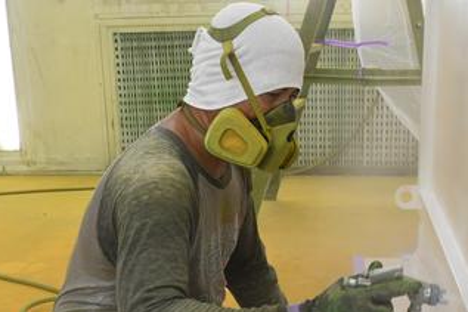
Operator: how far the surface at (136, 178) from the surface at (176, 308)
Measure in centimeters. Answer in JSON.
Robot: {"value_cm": 23}
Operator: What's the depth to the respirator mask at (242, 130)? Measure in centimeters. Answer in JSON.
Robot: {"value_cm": 190}
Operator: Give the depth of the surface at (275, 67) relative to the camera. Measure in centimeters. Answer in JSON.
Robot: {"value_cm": 193}
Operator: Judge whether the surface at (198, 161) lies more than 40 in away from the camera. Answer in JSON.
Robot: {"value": true}
